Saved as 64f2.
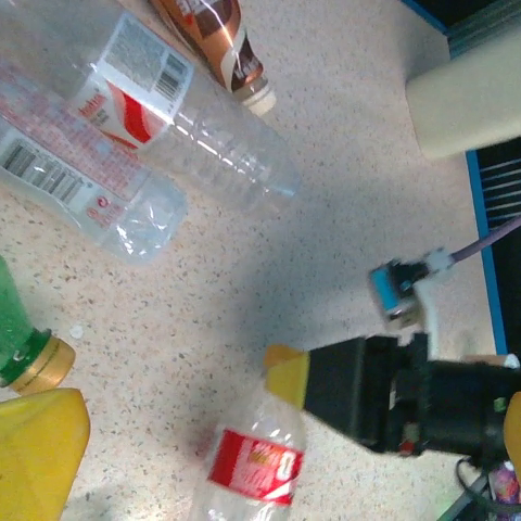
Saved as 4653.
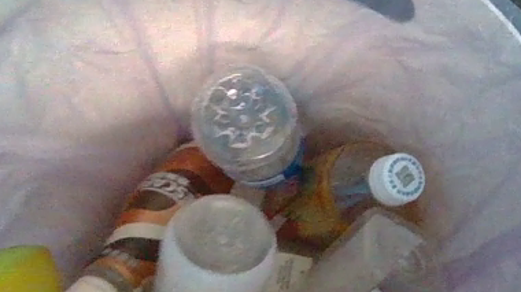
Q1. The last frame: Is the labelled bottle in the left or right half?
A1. Right.

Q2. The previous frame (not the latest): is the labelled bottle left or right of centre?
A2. Left.

